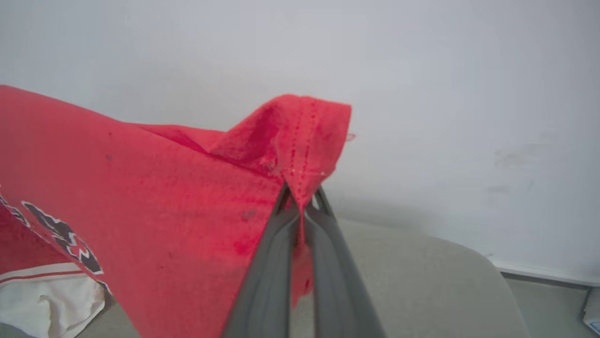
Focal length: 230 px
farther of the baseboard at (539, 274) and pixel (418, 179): The baseboard at (539, 274)
